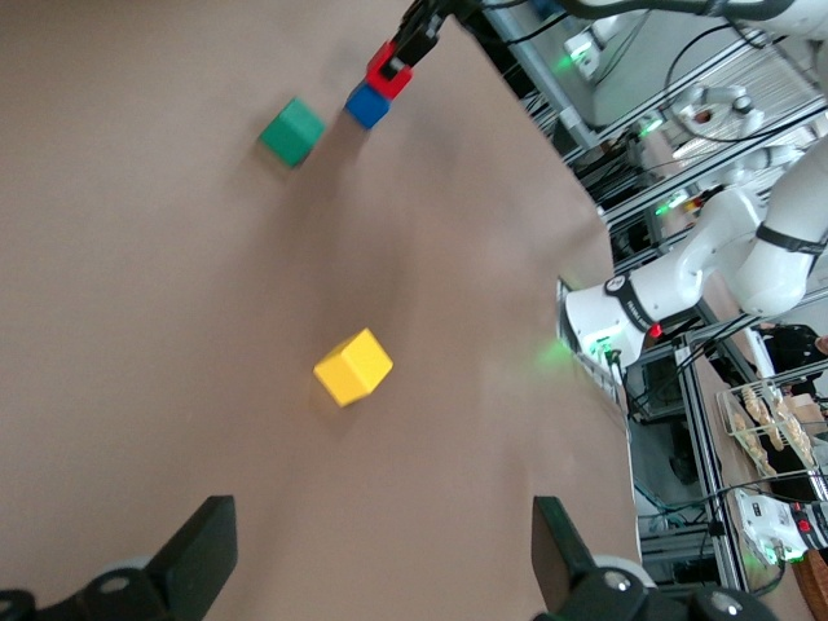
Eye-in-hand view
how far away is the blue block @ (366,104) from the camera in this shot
73.9 centimeters
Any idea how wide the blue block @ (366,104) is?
5.5 centimeters
